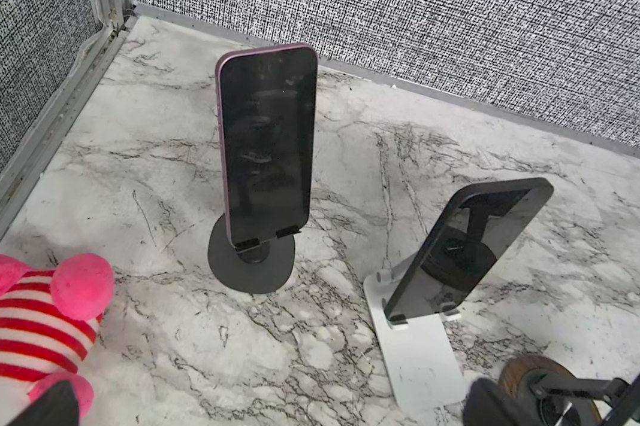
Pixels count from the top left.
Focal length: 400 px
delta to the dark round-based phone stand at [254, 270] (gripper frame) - left: 0.01 m / down: 0.16 m / forward: 0.24 m
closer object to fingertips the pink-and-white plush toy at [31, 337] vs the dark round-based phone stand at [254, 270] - the pink-and-white plush toy
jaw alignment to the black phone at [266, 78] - right: 0.00 m / up: 0.02 m
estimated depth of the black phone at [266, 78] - 0.26 m
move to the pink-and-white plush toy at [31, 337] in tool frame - left: 0.15 m / down: 0.11 m / forward: 0.12 m
